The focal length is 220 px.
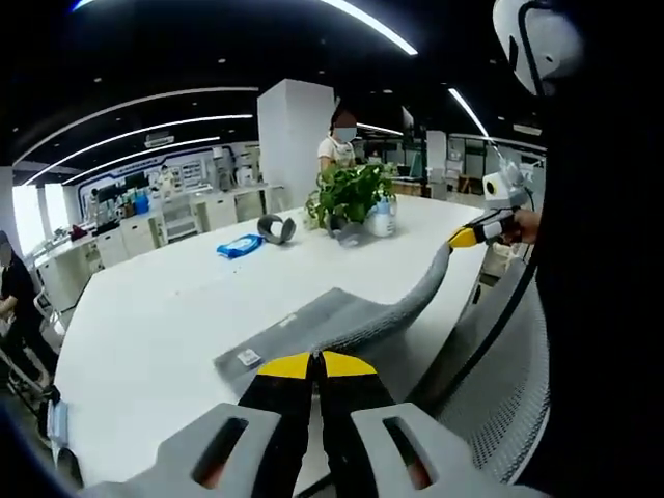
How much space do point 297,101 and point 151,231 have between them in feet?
9.766

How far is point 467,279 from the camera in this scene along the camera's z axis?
0.537 meters

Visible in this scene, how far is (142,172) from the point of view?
4021 millimetres

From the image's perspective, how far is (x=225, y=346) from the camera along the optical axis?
1.221ft

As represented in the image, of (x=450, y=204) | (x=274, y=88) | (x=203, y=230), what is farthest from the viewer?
(x=274, y=88)

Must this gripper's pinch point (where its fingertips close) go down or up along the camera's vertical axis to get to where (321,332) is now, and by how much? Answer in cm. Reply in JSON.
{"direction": "down", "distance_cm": 10.4}

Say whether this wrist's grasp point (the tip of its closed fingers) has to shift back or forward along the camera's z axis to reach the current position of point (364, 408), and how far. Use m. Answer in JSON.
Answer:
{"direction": "back", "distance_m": 0.065}

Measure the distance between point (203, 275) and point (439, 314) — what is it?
688mm

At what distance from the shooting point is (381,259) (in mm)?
695

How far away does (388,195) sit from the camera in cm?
89.4

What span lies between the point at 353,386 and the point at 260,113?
459.6 cm

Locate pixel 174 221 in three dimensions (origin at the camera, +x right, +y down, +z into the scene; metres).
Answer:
(-1.883, -0.392, 2.290)

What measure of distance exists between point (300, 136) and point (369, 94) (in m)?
1.918

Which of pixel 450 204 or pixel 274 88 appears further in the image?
pixel 274 88

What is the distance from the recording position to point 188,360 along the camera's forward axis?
0.325 m

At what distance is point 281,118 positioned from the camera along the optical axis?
3142mm

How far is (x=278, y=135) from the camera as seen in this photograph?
333.0 centimetres

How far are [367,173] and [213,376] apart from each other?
0.837 m

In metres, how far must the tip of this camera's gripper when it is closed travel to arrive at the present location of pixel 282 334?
0.314

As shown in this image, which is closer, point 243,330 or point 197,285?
point 243,330

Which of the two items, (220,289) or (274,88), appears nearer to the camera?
(220,289)

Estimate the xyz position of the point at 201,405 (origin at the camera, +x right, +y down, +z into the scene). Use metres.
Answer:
(-0.192, 0.239, 0.243)

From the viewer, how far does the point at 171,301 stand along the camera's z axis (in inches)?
19.81

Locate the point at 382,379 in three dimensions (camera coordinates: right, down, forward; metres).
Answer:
(0.092, 0.201, 0.299)

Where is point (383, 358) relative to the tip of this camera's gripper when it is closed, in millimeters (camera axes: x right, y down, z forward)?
(104, 132, 215)

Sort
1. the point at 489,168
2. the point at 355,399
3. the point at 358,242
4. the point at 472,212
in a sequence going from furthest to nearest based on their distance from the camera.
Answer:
the point at 489,168 > the point at 472,212 > the point at 358,242 > the point at 355,399

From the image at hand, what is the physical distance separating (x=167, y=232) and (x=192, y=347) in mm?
2536
